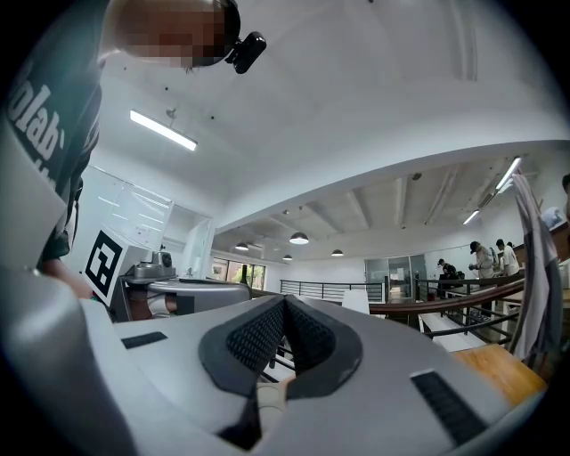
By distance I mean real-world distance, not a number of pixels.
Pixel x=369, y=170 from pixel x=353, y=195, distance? 9.6 feet.
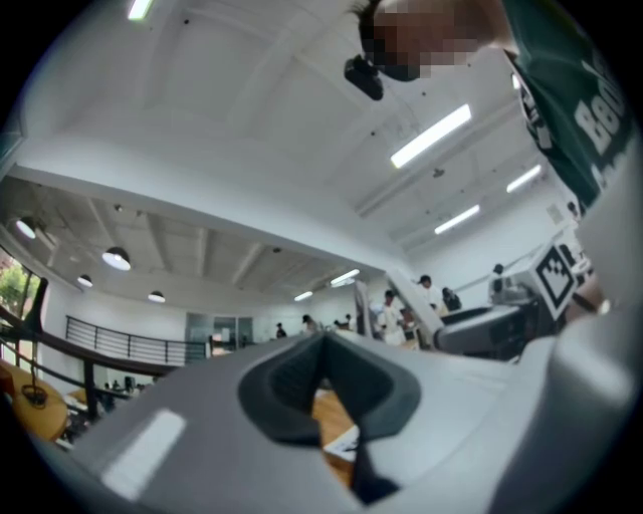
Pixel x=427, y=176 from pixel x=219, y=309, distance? 26.3 feet.
